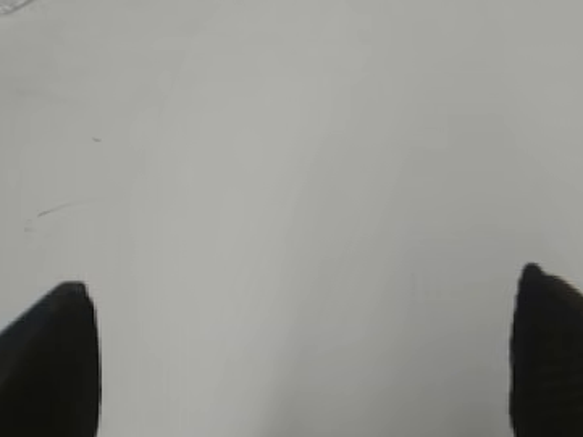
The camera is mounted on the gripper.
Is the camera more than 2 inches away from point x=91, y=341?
Yes

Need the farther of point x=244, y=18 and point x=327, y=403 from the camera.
Point x=244, y=18

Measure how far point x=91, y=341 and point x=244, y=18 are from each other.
13.7 inches

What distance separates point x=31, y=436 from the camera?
3.8 inches

